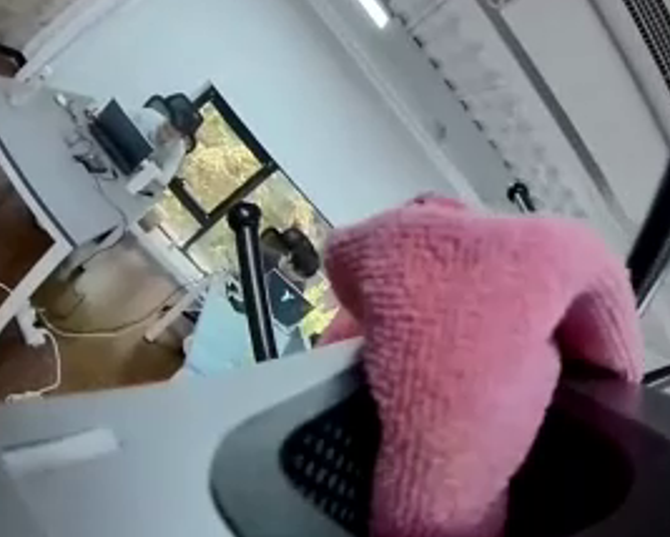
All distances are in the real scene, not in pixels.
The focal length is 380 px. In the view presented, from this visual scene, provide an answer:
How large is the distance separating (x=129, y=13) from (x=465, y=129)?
316.2 centimetres

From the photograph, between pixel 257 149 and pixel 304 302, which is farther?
pixel 257 149

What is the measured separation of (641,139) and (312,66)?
9.143ft

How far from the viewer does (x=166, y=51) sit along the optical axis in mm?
2982

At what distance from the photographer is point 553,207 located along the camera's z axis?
123.12 inches

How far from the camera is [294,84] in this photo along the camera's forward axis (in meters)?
3.174

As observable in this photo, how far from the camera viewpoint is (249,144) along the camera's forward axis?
3400 millimetres

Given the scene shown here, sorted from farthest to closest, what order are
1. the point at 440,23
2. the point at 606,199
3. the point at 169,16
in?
the point at 169,16 > the point at 440,23 > the point at 606,199

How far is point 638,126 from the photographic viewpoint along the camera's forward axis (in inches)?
44.64

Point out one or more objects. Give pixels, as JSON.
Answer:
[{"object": "cloth", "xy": [470, 357]}]

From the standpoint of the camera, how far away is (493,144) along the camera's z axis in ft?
10.376

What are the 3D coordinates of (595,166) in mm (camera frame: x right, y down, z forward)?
(1428, -504, 1724)

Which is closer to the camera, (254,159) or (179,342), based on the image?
(179,342)

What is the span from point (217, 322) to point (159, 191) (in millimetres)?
970

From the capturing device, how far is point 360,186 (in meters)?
3.539

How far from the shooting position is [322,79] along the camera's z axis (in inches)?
124.84

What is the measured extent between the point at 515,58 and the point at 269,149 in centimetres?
234.6

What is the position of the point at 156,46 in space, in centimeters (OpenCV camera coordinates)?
(-164.4, -173.8, 295.8)
